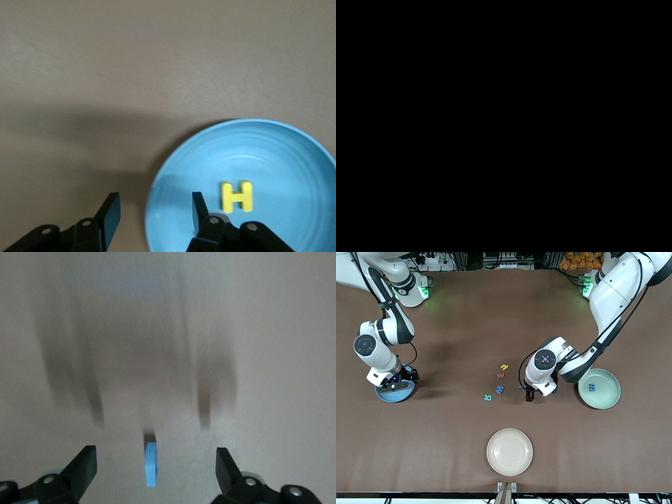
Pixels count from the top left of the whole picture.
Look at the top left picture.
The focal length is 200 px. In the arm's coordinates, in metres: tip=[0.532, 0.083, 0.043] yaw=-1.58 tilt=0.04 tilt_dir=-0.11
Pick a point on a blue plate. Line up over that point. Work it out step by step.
Blue plate: at (284, 152)
Where the gripper would land: (157, 189)
Gap right in the picture ≈ 0.128 m
Gap up in the picture ≈ 0.029 m
Picture right, in the arm's axes = (cos(yaw), sin(yaw)) = (cos(-1.58), sin(-1.58)) = (-0.009, -1.000)
Picture up, in the arm's axes = (-sin(yaw), cos(yaw)) = (1.000, -0.009)
Move = gap right * picture right + gap up * picture up = 0.128 * (-0.009, -1.000) + 0.029 * (1.000, -0.009) = (0.028, -0.128) m
Goal = tip + move = (0.532, 0.083) + (0.028, -0.128) = (0.560, -0.045) m
Distance to move = sqrt(0.028^2 + (-0.128)^2) = 0.131 m
Lined up to begin with (within 0.02 m)? 0.131 >= 0.02, so no
